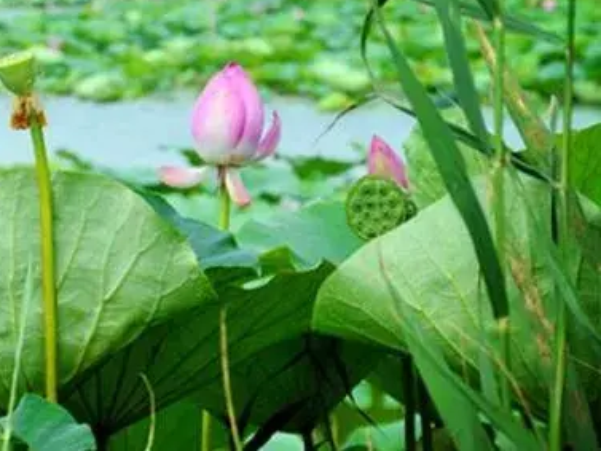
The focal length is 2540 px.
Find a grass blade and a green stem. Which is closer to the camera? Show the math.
Grass blade: at (451, 29), depth ~ 214.5 cm
Green stem: at (47, 260), depth ~ 250.3 cm
Depths: 214.5 < 250.3
Answer: grass blade
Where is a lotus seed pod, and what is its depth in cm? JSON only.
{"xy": [377, 207], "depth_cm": 272.3}
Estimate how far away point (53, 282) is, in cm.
252.2
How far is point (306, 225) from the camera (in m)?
3.25
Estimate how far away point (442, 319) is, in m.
2.54
